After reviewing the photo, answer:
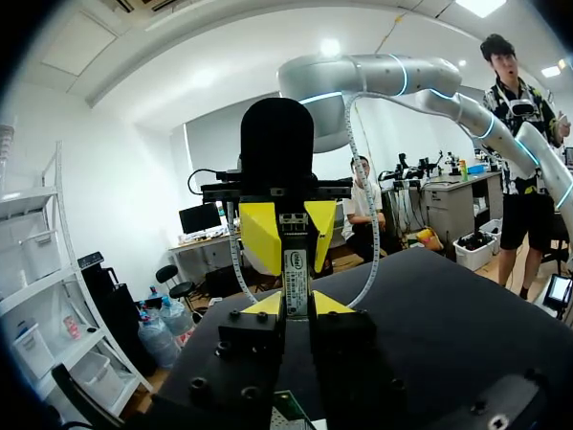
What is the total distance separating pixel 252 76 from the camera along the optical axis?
219.2 cm

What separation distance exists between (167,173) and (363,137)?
3030 millimetres

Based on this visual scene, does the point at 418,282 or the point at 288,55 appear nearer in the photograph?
the point at 418,282

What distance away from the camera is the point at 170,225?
8.179ft

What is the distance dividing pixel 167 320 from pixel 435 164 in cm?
291.0

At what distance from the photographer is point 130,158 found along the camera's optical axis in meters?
1.895

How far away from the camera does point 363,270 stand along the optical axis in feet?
1.707

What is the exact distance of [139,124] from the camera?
82.32 inches

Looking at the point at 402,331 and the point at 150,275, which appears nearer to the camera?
the point at 402,331

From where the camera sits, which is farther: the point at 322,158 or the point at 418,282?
the point at 322,158

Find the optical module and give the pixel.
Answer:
(294, 276)

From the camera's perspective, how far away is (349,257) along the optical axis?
8.497 feet

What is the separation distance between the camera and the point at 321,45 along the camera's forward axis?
1.810 m

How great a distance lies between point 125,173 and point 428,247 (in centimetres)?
317.6

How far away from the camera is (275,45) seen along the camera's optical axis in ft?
5.531

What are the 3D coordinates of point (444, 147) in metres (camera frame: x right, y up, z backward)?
(2.404, 1.061, -2.257)

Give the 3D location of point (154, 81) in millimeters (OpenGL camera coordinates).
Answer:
(-1539, 1520, -1555)

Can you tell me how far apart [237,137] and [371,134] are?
2009 millimetres
